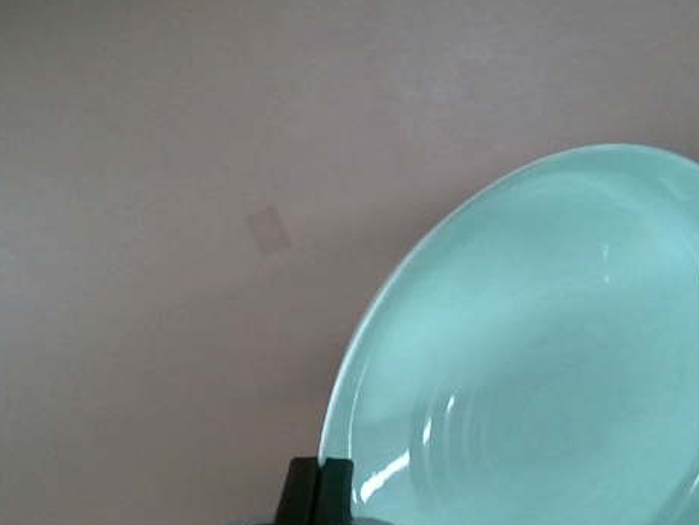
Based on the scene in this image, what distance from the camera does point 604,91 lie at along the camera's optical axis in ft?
1.057

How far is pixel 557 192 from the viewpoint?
0.154 meters

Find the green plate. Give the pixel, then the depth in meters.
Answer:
[583,372], 0.172 meters

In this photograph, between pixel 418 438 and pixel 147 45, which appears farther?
pixel 147 45

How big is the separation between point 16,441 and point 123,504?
0.101m

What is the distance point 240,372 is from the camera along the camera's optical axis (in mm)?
409

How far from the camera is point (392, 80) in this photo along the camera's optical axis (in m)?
0.347

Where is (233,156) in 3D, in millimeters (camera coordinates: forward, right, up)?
(380, -74, 67)

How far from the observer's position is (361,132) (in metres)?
0.358

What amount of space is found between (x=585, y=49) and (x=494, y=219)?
217 mm

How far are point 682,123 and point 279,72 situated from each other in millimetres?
231

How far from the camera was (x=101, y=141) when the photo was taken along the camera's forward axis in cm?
39.8

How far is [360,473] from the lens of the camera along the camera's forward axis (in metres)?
0.164

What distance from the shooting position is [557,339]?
0.168m

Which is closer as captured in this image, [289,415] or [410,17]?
[410,17]

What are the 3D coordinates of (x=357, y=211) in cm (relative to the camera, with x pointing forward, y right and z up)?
(36.8, 0.5, 3.1)

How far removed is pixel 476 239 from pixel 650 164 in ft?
0.163

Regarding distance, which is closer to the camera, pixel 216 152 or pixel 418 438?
pixel 418 438
